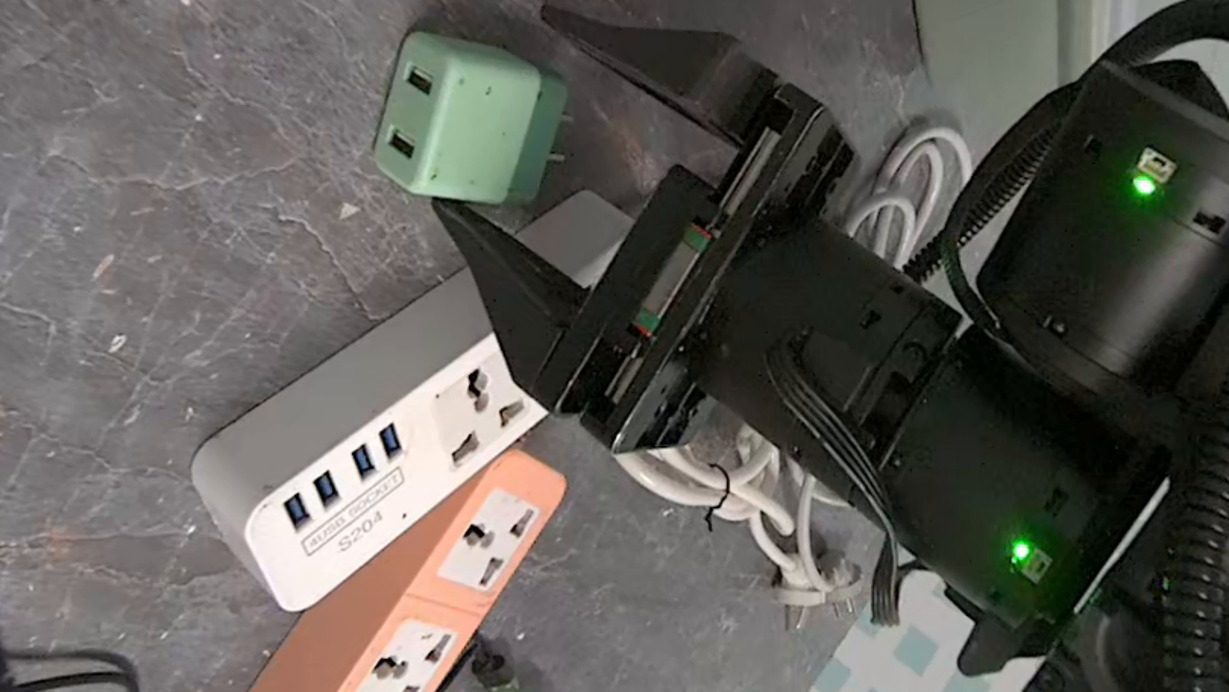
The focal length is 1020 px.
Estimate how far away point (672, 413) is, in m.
0.279
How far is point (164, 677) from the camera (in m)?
0.314
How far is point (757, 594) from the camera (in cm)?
65.7
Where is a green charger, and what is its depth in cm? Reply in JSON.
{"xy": [475, 106], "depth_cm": 29.0}
